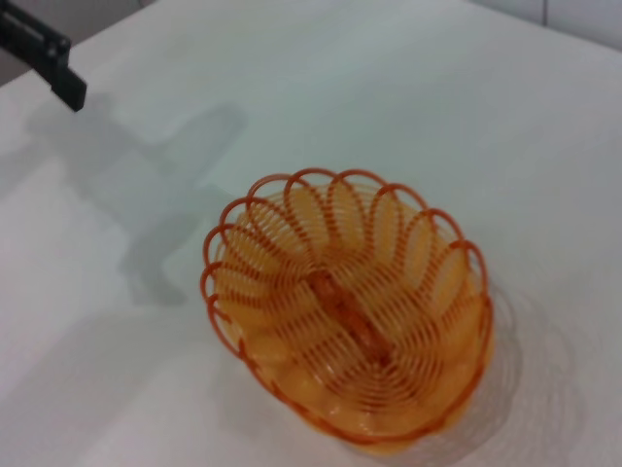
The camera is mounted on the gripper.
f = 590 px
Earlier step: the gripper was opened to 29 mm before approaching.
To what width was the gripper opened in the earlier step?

29 mm

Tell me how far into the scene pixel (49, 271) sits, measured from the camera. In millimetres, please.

approx. 444 millimeters

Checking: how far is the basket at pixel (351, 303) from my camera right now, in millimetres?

approx. 346 millimeters

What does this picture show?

An empty orange-brown woven basket with a looped rim sits on a plain white surface, with a dark object poking in at the upper left corner.

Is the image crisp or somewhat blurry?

Somewhat blurry

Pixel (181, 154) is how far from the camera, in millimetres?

approx. 508 millimeters

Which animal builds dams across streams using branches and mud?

The beaver

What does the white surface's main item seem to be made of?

Woven plastic or wicker-like strands

